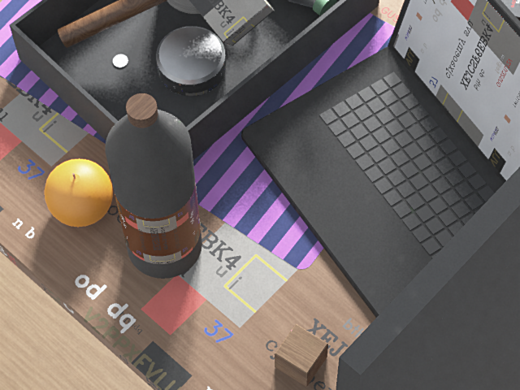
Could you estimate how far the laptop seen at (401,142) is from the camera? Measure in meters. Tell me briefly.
That's 1.70 m.
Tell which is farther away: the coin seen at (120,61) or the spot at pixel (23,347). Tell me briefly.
The spot at pixel (23,347), it's more distant.
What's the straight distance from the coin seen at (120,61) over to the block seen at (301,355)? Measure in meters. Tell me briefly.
Estimated: 0.46 m.
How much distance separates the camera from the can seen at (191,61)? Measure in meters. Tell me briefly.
It's about 1.73 m away.
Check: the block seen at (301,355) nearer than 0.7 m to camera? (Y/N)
N
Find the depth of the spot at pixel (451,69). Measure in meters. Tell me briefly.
It's roughly 1.67 m from the lens.
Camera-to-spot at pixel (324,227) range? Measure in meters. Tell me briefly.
I'd say 1.65 m.
